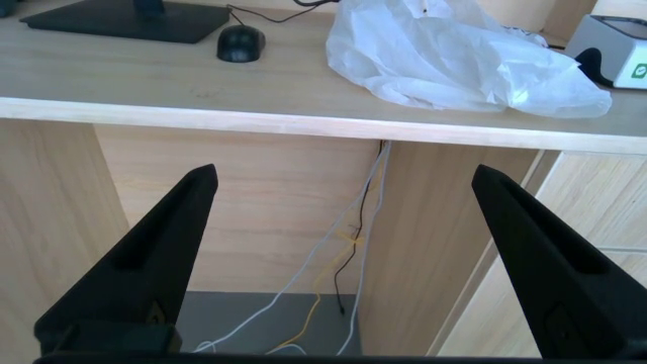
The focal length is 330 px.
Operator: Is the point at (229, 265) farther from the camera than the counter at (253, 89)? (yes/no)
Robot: Yes.
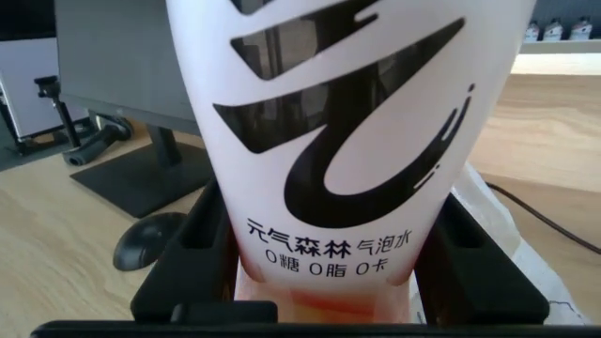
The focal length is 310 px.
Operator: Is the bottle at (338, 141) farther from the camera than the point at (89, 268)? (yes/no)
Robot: No.
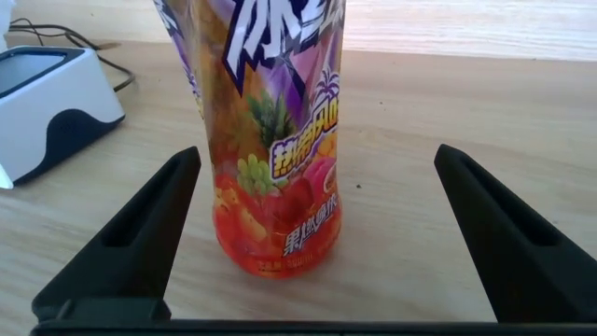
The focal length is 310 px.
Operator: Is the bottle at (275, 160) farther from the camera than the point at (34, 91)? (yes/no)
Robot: No.
